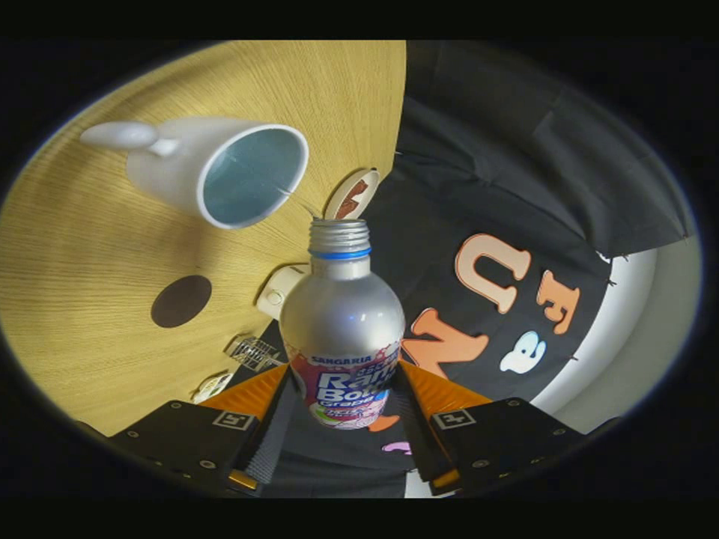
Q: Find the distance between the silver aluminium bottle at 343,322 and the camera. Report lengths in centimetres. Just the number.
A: 10.1
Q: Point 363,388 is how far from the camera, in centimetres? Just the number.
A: 11.6
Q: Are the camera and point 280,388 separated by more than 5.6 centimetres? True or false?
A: true
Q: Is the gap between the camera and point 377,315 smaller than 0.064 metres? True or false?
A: false
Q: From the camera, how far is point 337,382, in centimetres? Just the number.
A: 11.0
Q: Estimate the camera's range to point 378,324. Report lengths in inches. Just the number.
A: 4.2
